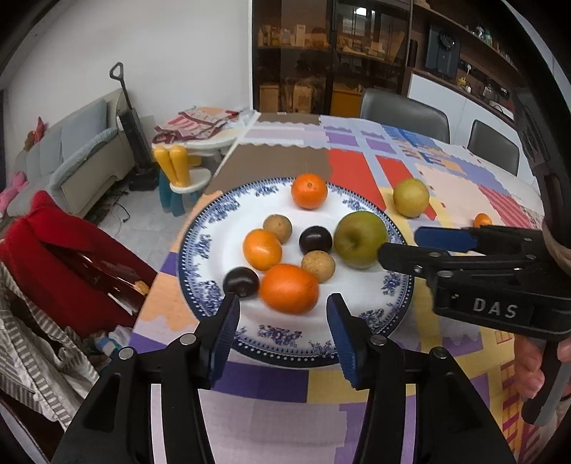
Prompt: Tell me the distance from the viewpoint to the large orange @ (289, 293). Use centimetres. Use a full sentence.
Response: From where the picture was taken, the large orange @ (289, 293) is about 13.9 centimetres away.

Prompt: Find the distance between the green apple @ (360, 238) and the large orange @ (289, 293). Use centimetres. Use a full sentence.
Response: The direct distance between the green apple @ (360, 238) and the large orange @ (289, 293) works out to 7.1 centimetres.

Prompt: From the camera's viewpoint, is the green apple @ (360, 238) closer in than point (258, 162)?
Response: yes

Prompt: How do point (422, 378) and point (137, 208) compare, which is closer to the camera? Use a full sentence.
Response: Comparing how far point (422, 378) and point (137, 208) are from the camera, the nearer is point (422, 378).

Prompt: Let me know the depth of point (306, 225). Use centimetres. Use a full sentence.
Response: The z-distance from the camera to point (306, 225) is 22.8 centimetres.

